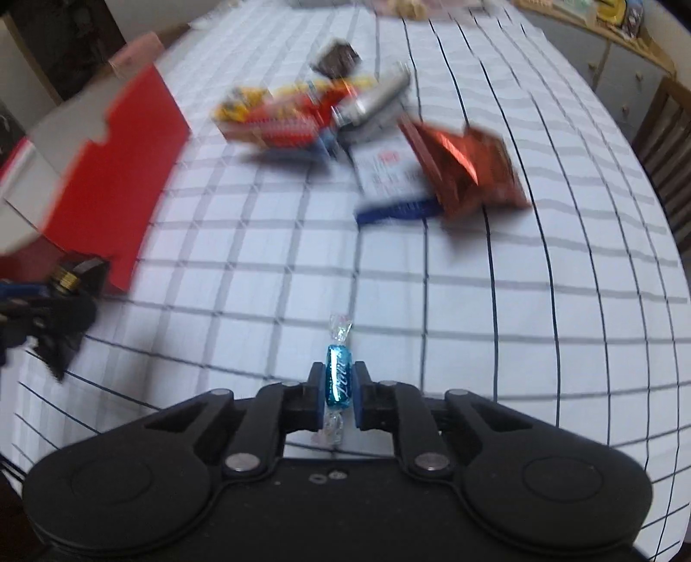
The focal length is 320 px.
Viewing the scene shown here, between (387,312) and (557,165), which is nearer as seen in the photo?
(387,312)

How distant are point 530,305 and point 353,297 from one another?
0.123 metres

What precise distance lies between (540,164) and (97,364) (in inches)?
17.07

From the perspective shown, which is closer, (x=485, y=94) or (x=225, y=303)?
(x=225, y=303)

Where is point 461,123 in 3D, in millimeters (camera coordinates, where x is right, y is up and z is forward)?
(119, 167, 267)

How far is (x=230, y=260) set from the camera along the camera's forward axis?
234mm

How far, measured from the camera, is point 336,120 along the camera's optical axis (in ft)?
0.718

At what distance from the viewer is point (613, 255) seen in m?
0.195

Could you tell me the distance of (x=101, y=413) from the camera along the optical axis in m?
0.195

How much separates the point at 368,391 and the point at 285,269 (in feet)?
0.463

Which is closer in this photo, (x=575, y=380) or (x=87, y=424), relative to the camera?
(x=575, y=380)

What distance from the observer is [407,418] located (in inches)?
2.95

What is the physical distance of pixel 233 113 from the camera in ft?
0.965

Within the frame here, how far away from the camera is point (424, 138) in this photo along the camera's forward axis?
0.191m

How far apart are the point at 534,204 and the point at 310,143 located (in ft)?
0.613

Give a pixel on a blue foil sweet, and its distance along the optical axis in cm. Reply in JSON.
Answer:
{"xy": [338, 378], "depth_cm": 13.4}

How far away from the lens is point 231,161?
28.0 centimetres

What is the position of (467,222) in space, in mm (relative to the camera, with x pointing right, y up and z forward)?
(95, 53, 222)
